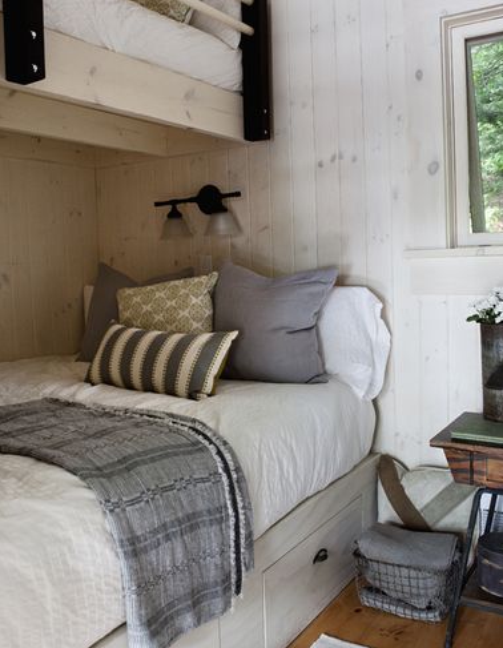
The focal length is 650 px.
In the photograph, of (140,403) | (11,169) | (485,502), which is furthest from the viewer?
(11,169)

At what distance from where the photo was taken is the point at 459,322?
2.28 metres

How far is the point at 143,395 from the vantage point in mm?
1987

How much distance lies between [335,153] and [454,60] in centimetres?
53

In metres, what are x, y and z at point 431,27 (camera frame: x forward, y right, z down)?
(2.24, 0.64, -1.05)

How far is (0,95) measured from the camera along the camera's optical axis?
2.38 metres

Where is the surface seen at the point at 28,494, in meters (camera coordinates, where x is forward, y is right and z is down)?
(1.22, -0.41, 0.32)

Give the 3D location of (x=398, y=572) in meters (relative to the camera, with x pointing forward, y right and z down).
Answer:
(2.03, 0.46, 0.78)

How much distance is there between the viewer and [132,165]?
3.12 m

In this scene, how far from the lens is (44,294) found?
121 inches

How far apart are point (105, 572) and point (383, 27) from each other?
206 cm

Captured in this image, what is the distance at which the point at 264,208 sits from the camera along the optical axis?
271 centimetres

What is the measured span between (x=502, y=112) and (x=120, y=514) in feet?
6.07

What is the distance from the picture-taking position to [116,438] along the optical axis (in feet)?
5.01

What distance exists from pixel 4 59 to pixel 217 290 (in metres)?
1.07

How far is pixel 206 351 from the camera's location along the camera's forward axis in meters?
2.03

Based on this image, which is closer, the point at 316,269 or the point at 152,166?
the point at 316,269

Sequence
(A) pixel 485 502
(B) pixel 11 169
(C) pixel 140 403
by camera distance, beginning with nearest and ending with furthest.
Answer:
(C) pixel 140 403 < (A) pixel 485 502 < (B) pixel 11 169

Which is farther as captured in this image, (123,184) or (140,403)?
(123,184)

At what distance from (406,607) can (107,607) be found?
118 centimetres

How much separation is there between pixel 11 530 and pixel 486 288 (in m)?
1.68

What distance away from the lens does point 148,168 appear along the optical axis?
121 inches

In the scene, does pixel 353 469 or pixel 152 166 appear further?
pixel 152 166
